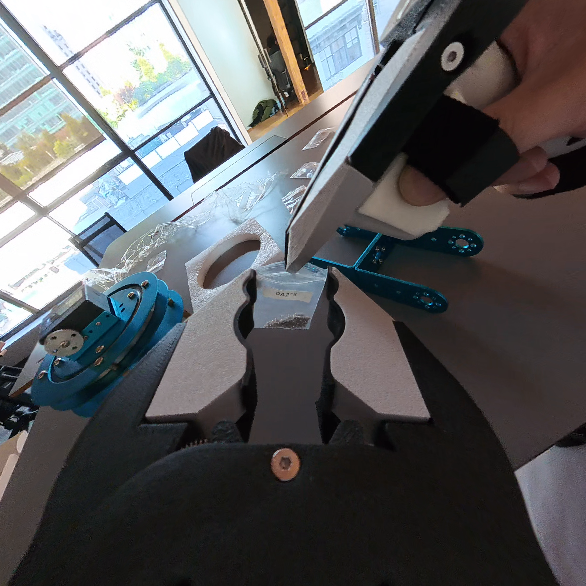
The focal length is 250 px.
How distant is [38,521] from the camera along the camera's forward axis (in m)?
0.20

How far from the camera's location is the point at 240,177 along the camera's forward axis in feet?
1.72

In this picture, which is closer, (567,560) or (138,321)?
(567,560)

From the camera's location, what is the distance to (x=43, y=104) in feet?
7.91

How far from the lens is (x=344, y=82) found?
631mm

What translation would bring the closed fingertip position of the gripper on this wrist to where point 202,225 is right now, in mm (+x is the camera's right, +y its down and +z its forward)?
(-164, -109, 295)

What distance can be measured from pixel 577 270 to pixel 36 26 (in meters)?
3.87

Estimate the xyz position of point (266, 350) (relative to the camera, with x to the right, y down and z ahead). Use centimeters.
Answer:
(-2.3, 4.9, 20.8)

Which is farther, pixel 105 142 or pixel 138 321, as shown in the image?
pixel 105 142

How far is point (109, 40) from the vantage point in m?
2.34

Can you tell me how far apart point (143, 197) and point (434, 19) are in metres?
3.83

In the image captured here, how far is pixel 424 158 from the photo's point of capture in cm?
9.0

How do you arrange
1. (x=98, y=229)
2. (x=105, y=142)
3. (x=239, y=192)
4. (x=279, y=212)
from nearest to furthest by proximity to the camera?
(x=279, y=212)
(x=239, y=192)
(x=98, y=229)
(x=105, y=142)

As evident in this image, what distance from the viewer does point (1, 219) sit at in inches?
107.83

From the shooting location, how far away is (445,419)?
6.2 centimetres

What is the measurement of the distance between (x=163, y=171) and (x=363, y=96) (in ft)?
12.16

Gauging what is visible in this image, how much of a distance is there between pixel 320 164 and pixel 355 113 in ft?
0.09

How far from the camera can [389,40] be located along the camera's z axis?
10.9 centimetres

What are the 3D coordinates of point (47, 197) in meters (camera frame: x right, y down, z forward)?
(-2.790, -1.086, 2.790)

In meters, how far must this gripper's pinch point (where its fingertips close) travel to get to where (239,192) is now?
0.35

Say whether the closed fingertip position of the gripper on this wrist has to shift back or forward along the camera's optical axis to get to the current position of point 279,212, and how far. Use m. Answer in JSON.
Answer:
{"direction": "forward", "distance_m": 0.196}

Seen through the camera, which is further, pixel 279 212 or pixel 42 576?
pixel 279 212

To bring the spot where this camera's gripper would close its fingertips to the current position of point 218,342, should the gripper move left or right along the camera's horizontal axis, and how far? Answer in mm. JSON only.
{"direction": "left", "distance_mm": 25}

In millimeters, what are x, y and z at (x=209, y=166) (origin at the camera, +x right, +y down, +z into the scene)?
(-825, -1257, 2438)

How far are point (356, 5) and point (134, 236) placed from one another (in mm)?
4155

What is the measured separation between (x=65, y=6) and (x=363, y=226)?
375.7cm

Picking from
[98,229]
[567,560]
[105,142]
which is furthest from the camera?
[105,142]
